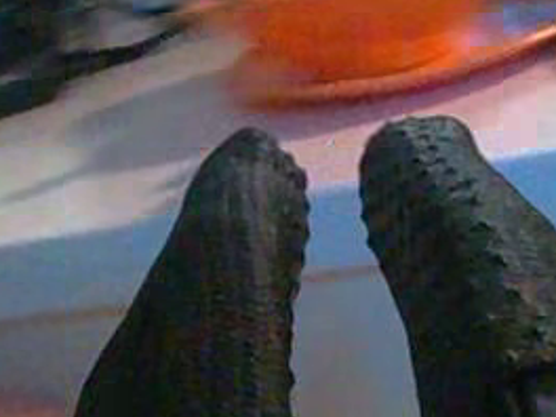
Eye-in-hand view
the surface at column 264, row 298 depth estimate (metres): 0.075
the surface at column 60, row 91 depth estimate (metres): 0.636
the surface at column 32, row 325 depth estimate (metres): 0.380
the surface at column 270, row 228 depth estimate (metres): 0.086
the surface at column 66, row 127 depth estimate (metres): 0.538
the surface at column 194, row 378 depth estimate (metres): 0.066
